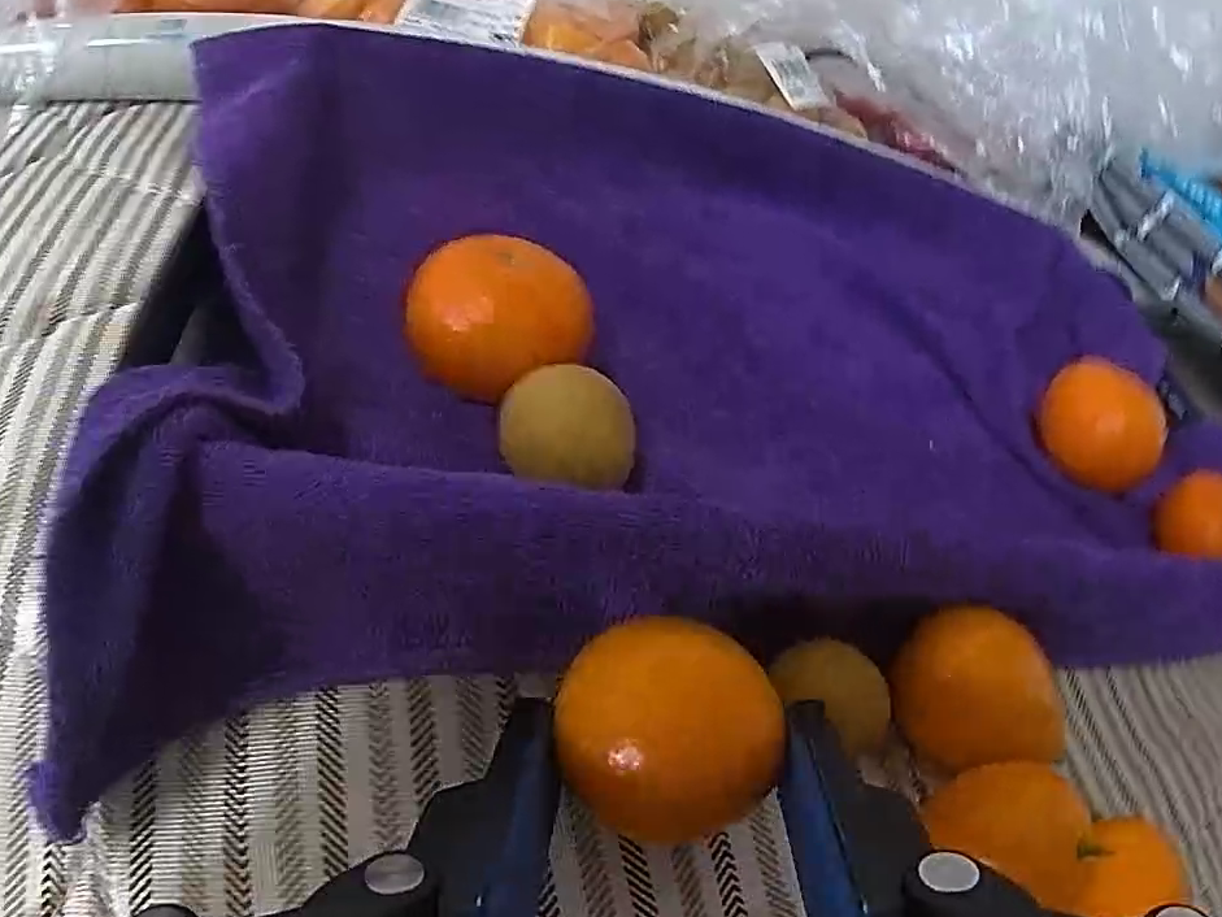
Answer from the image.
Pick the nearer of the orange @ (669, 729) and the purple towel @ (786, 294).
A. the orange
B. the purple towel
A. the orange
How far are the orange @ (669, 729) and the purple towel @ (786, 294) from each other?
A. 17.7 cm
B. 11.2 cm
A. 17.7 cm
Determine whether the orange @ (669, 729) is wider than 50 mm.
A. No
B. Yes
A. No
